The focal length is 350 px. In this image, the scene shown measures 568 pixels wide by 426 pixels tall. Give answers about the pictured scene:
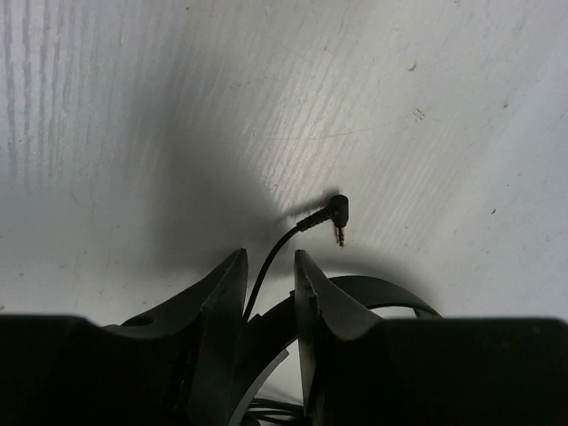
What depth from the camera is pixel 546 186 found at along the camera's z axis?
0.19m

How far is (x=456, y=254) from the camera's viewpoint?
20.0 cm

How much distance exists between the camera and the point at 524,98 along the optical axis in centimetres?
15.4

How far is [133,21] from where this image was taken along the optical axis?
94mm

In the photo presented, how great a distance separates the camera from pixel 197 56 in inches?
4.09

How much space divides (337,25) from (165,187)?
0.08 meters

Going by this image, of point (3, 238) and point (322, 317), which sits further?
point (3, 238)

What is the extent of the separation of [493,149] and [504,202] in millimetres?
40

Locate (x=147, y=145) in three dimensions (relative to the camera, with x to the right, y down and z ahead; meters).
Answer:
(-0.045, -0.024, 0.113)

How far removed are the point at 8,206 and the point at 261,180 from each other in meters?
0.08

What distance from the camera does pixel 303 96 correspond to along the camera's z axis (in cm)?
12.1

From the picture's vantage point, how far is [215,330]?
8.4 cm

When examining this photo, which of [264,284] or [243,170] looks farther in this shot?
[264,284]

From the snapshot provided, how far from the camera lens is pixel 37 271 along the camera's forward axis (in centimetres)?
12.4

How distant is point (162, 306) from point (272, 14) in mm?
89

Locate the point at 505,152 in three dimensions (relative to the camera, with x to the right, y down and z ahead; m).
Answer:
(0.108, -0.032, 0.168)

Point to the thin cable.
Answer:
[266,266]

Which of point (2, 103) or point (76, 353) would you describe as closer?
point (76, 353)
